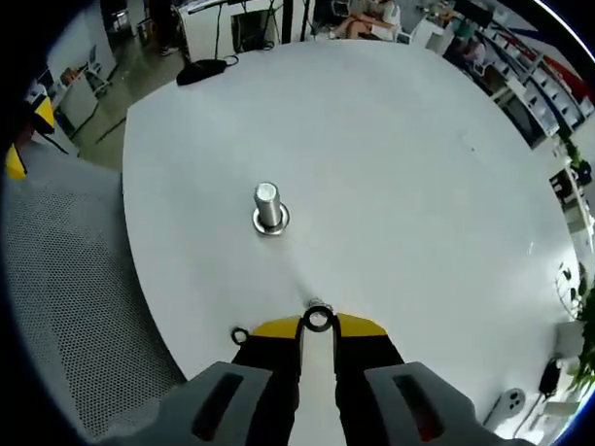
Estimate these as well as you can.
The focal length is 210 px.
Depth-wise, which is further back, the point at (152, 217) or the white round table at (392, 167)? The white round table at (392, 167).
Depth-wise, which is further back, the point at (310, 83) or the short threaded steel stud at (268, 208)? The point at (310, 83).
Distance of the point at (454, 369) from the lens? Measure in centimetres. About 15.5 cm.
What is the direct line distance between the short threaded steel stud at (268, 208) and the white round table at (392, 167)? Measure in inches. About 7.3 in.
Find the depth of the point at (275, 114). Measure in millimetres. About 274 mm.
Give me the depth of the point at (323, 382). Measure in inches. About 6.2 in.
